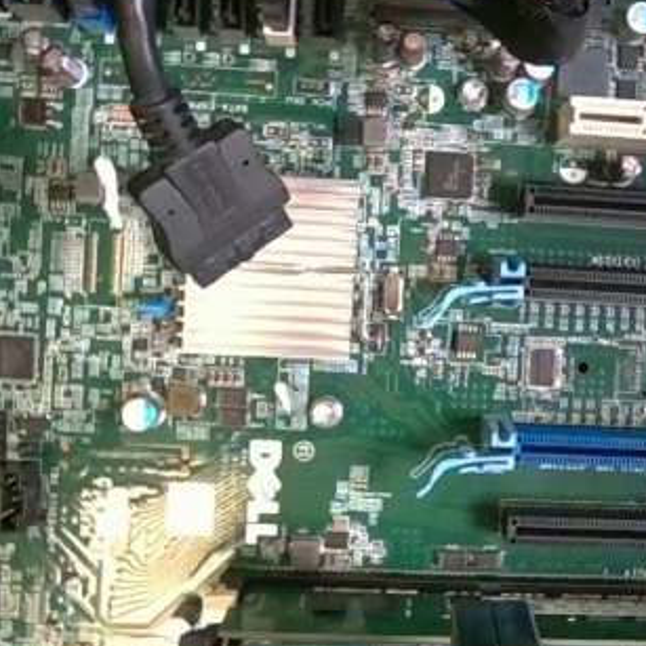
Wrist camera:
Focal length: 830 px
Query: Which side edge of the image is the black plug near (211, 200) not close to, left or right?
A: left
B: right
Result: B
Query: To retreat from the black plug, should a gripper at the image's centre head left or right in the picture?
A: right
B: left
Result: A
